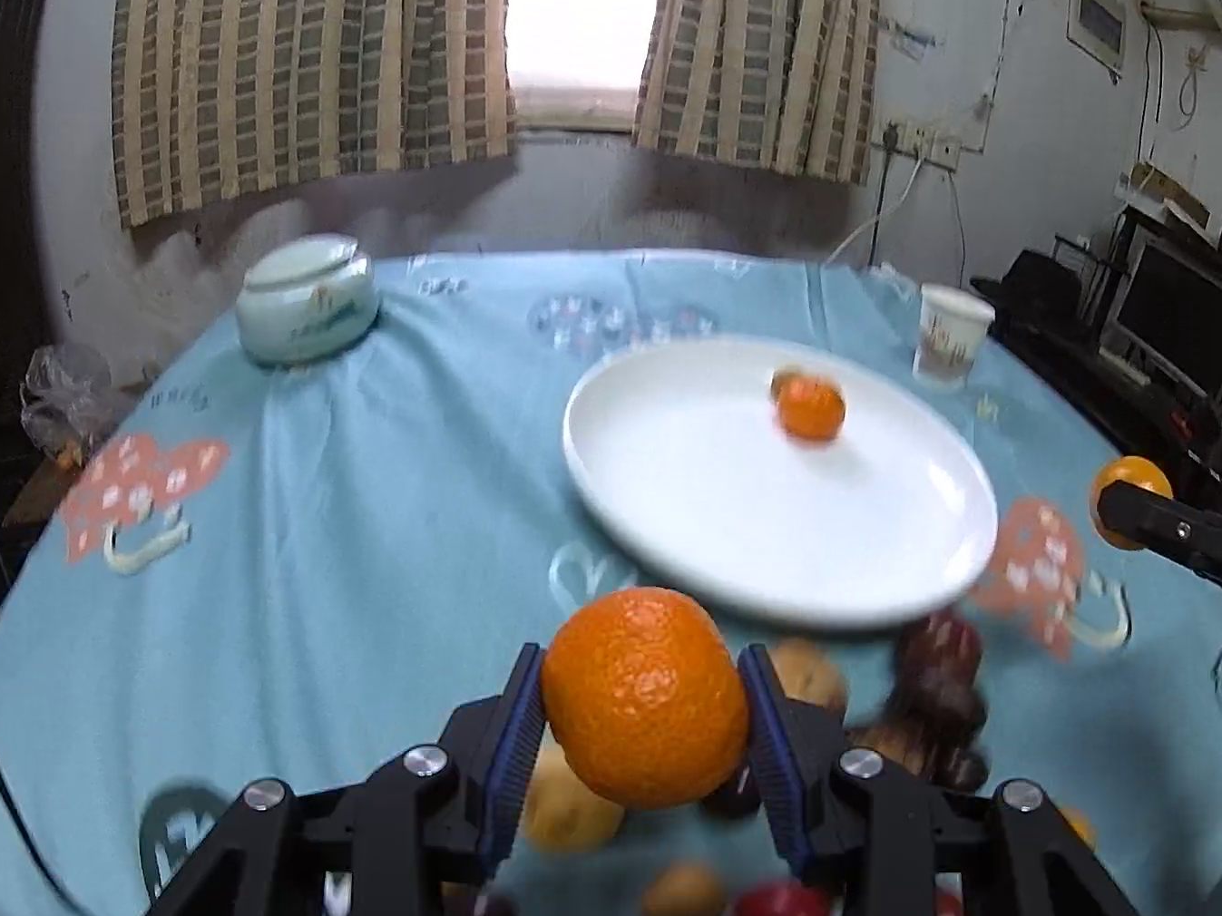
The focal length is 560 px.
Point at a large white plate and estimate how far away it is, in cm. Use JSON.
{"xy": [875, 525], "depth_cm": 29.8}
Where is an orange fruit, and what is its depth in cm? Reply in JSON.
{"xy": [643, 697], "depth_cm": 9.4}
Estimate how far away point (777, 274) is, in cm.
59.4
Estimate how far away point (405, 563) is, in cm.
25.5
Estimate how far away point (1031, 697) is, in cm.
21.9
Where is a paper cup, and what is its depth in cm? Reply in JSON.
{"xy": [956, 321], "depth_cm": 40.3}
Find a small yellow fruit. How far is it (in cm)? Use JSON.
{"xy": [562, 820], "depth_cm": 15.0}
